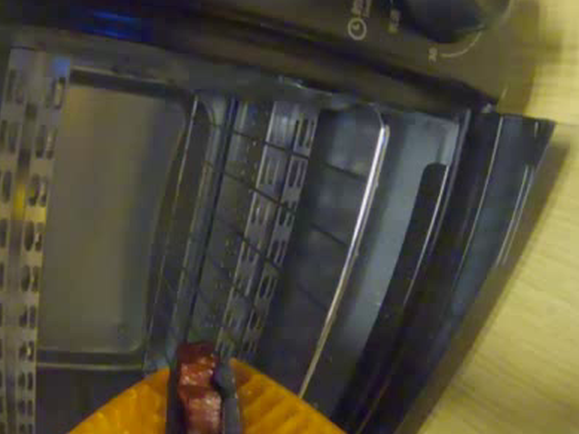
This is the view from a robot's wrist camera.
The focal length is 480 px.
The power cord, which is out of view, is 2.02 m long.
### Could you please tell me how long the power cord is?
2.02 m

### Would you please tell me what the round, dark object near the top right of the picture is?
It is a control knob on the front of the appliance.

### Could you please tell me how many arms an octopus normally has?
Eight arms

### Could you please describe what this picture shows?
A gripper with orange parts is in front of an open, dark toaster oven with a wire rack inside, resting on a light wood-like surface.

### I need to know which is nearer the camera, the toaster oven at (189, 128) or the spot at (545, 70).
the spot at (545, 70)

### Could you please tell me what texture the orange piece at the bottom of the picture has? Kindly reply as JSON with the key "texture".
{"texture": "ridged"}

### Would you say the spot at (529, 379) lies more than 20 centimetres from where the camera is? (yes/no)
no

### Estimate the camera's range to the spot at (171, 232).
approximately 33.1 centimetres

